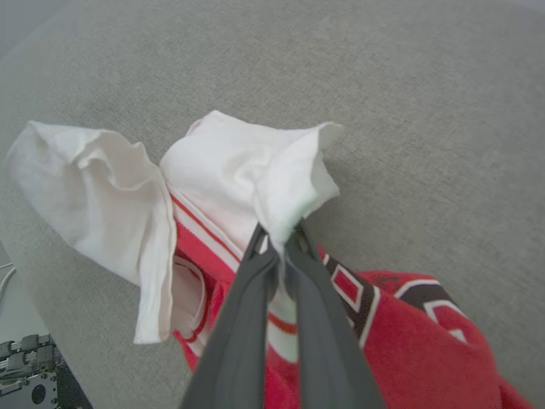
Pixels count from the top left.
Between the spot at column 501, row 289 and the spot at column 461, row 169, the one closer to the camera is the spot at column 501, row 289.
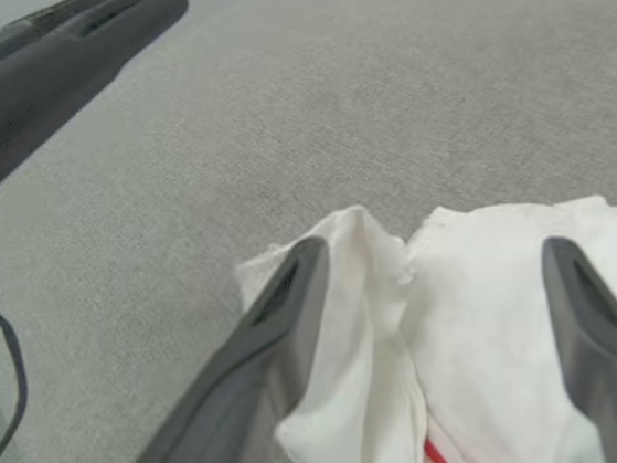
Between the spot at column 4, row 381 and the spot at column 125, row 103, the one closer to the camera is the spot at column 4, row 381.
